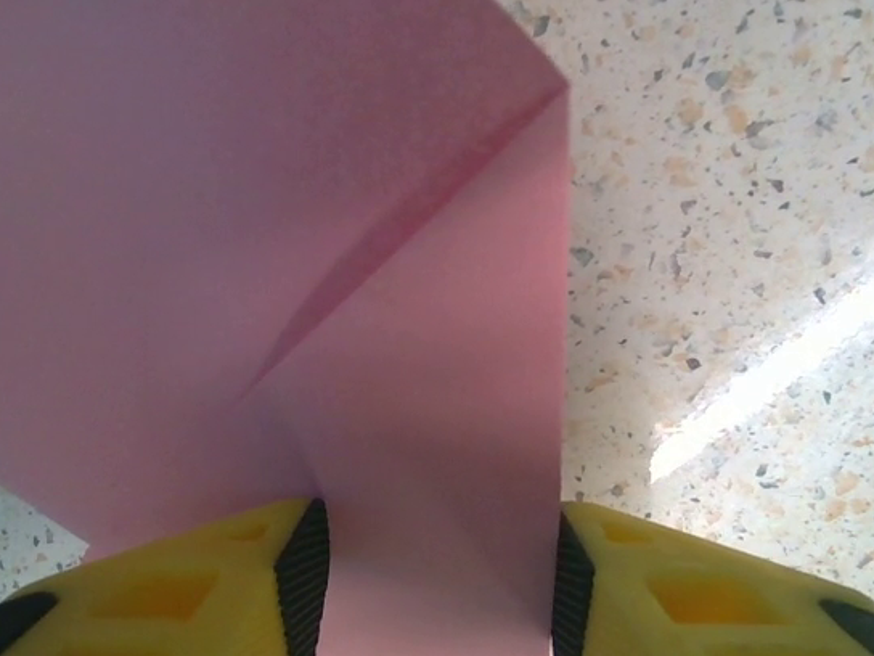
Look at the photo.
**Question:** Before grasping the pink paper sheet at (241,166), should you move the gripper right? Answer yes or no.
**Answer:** No

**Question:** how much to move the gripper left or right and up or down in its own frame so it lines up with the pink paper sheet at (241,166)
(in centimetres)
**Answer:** 3.2 to the left, then 4.6 up

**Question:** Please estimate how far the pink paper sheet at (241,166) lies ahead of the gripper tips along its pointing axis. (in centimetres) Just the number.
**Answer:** 3.5

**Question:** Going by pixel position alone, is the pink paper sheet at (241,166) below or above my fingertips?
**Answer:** Above

